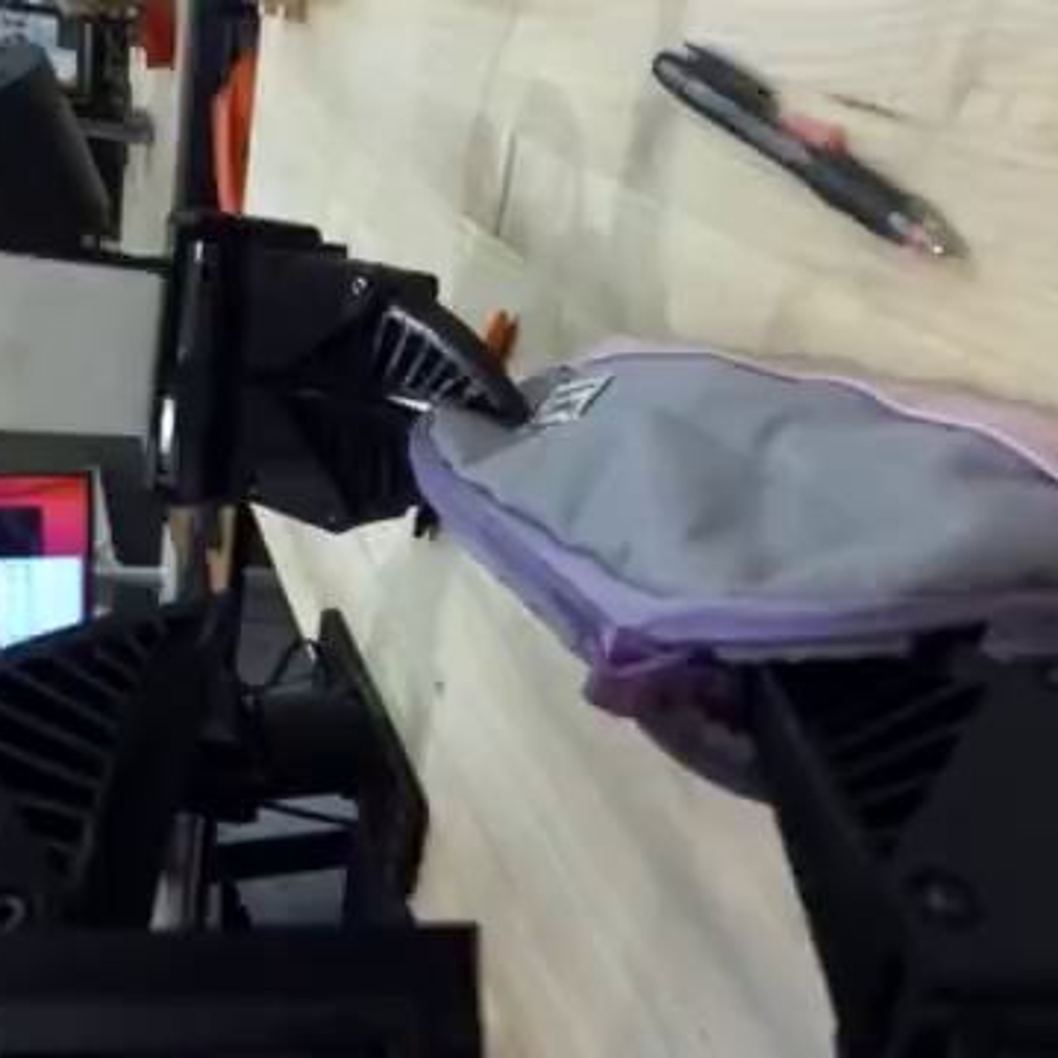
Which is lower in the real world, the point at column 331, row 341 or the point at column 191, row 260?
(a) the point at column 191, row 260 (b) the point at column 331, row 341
(b) the point at column 331, row 341
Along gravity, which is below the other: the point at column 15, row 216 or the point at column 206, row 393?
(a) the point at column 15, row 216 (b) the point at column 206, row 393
(b) the point at column 206, row 393
